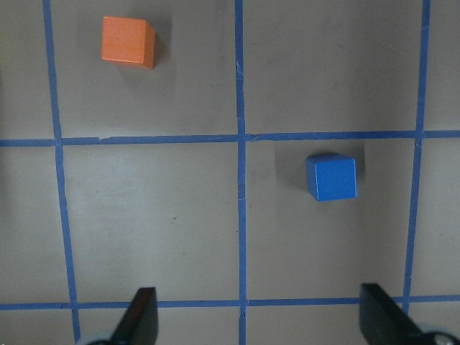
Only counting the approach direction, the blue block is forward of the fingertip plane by 246 mm.
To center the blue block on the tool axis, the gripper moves 107 mm right and 30 mm up.
